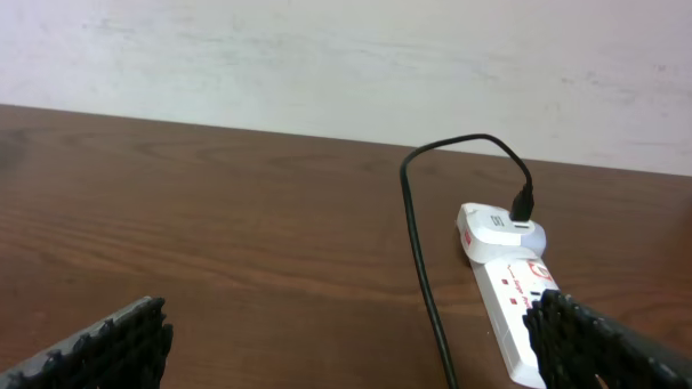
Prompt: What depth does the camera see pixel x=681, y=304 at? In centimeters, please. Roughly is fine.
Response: 35 cm

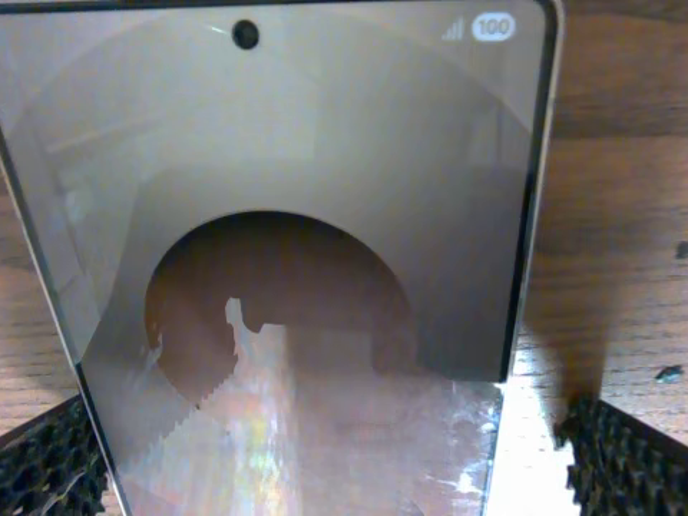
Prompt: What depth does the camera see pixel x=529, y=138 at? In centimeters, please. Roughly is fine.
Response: 6 cm

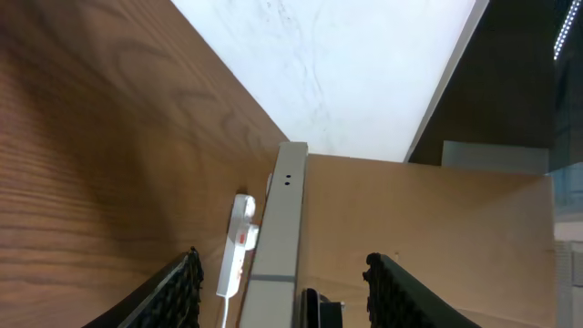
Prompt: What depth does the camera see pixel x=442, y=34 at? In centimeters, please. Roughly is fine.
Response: 36 cm

